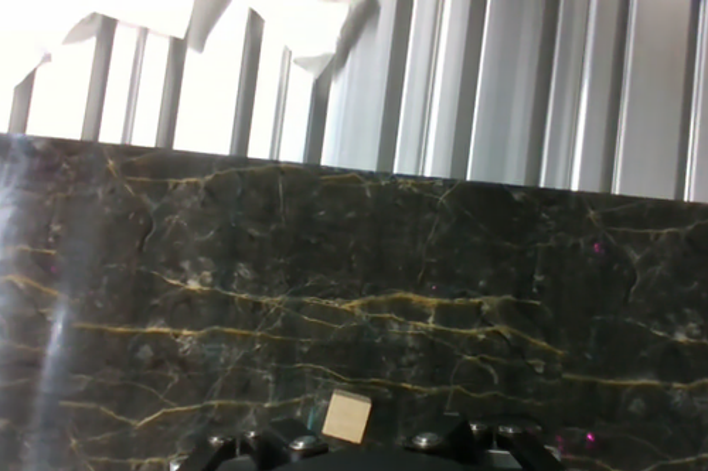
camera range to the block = 13 inches
